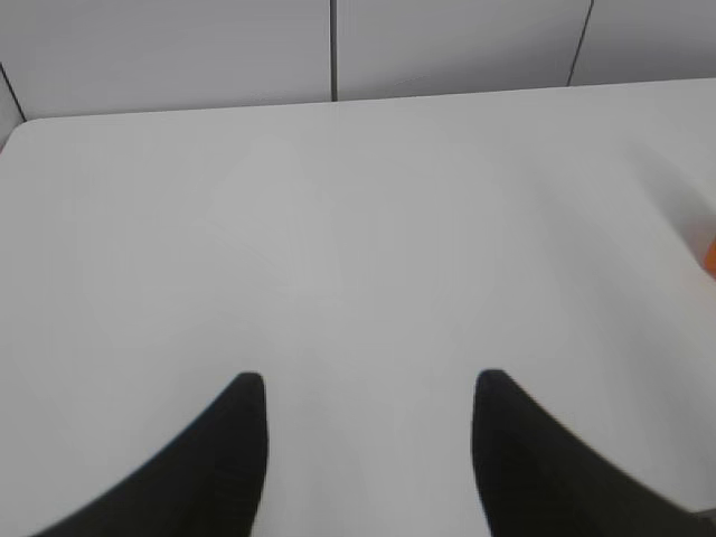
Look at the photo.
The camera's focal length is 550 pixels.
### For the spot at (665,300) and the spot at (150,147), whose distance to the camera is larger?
The spot at (150,147).

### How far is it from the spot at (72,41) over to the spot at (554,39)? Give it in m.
0.612 metres.

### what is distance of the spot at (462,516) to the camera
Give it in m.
0.346 metres.

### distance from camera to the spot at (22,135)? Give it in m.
0.649 metres.

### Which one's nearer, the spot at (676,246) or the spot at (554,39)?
The spot at (676,246).

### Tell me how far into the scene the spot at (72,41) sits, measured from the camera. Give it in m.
0.643 metres.

